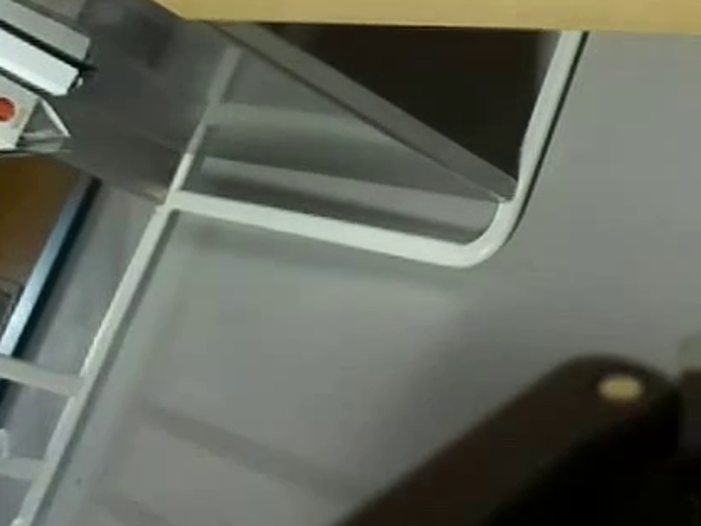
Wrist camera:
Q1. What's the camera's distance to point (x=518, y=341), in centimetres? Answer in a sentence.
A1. The distance between the lens and point (x=518, y=341) is 105.5 cm.

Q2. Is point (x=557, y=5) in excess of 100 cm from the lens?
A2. no

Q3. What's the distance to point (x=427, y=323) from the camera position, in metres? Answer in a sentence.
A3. Point (x=427, y=323) has a depth from the camera of 1.150 m.

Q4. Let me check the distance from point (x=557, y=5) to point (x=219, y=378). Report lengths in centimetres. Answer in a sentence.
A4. The direct distance between point (x=557, y=5) and point (x=219, y=378) works out to 86.0 cm.

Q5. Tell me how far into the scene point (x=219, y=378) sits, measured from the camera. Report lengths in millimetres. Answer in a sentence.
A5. The z-distance from the camera to point (x=219, y=378) is 1365 mm.

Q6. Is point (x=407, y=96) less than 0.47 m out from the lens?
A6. no

